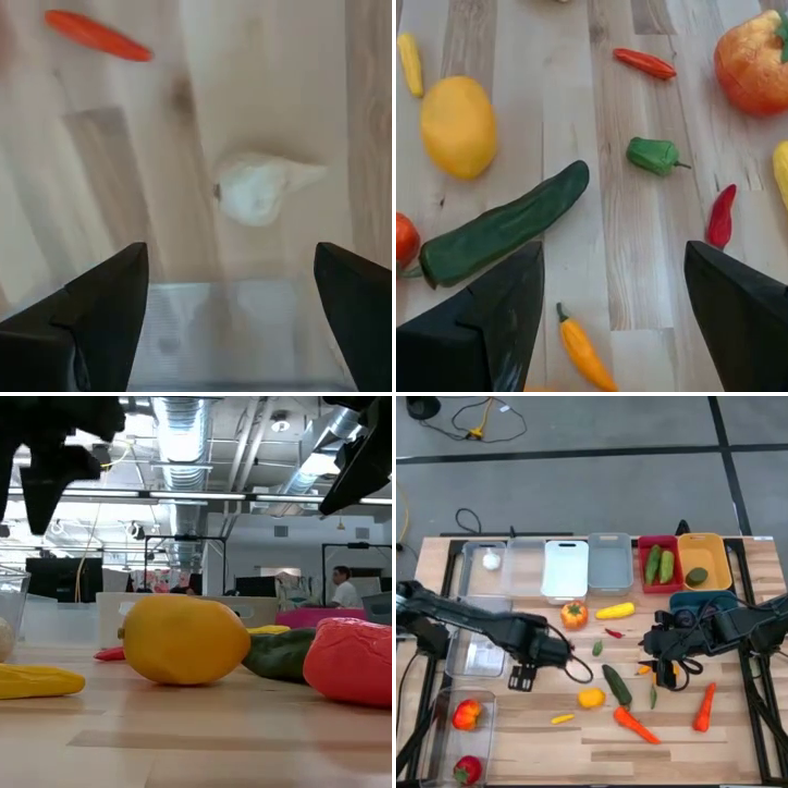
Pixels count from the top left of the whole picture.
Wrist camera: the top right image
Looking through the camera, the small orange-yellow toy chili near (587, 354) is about 0.222 meters away.
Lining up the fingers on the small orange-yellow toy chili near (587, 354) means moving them 0.008 meters left and 0.114 meters down.
